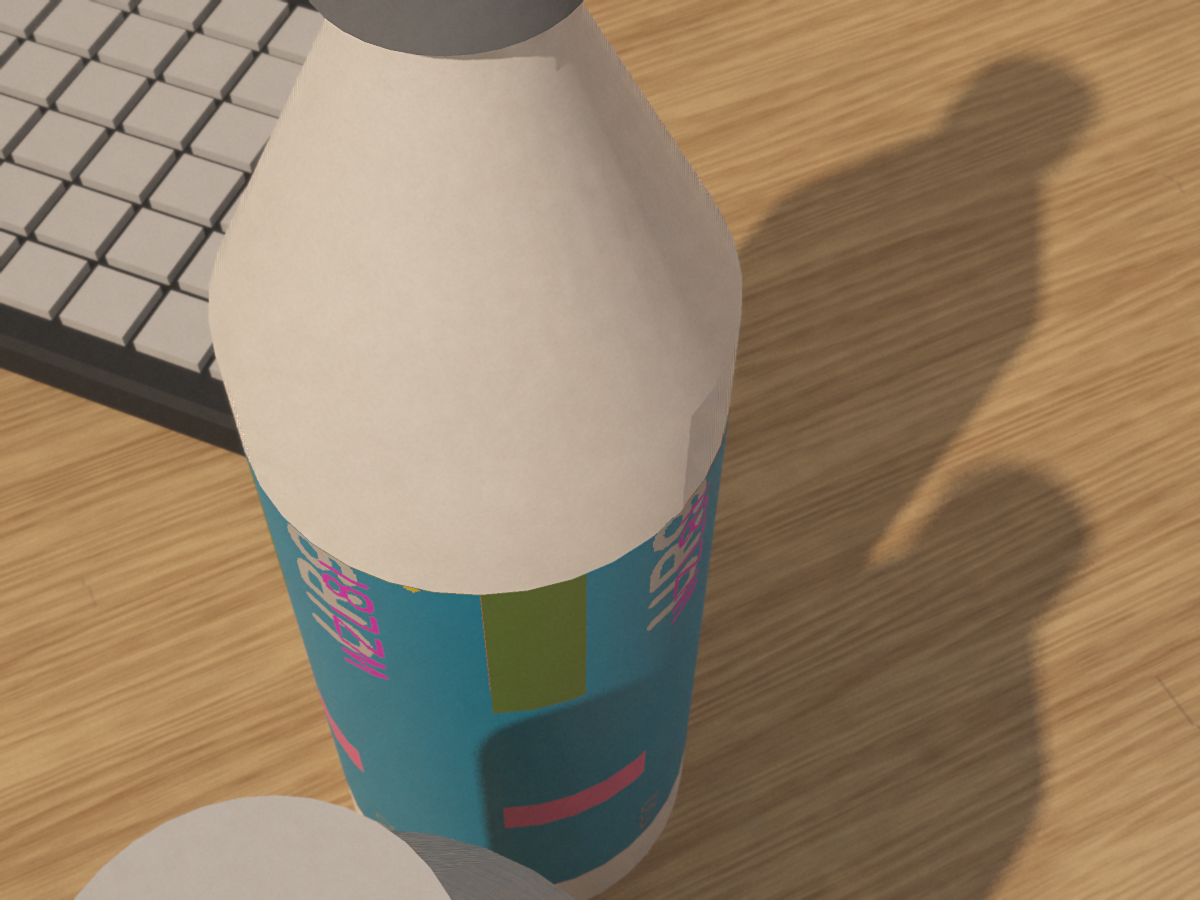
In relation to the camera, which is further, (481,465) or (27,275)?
(27,275)

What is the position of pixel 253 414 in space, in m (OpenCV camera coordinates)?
(-0.040, -0.004, 0.186)

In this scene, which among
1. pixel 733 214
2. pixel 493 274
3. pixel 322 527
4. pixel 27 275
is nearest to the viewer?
pixel 493 274

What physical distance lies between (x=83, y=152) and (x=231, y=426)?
0.089m

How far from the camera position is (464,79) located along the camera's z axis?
15.4 centimetres

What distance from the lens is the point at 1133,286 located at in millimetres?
386

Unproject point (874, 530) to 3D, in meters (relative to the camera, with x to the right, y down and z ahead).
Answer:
(0.059, 0.017, 0.347)

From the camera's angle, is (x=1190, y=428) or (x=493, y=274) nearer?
(x=493, y=274)

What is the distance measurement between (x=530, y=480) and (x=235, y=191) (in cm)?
22.6

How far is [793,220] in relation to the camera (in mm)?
397

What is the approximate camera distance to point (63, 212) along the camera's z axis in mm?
373

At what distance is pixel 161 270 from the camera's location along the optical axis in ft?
1.194

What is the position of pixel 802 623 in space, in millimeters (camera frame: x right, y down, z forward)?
(42, 36, 334)

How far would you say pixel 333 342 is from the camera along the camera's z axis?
0.174m

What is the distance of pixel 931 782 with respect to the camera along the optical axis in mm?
315

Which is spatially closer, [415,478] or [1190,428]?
[415,478]

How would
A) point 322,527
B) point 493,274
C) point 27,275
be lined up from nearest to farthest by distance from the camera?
point 493,274 < point 322,527 < point 27,275

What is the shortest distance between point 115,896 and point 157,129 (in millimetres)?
307

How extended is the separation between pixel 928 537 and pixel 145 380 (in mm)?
174

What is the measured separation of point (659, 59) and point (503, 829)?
9.38 inches

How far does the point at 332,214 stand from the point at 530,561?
49mm

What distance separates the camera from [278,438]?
18.4cm

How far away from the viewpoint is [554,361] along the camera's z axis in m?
0.173
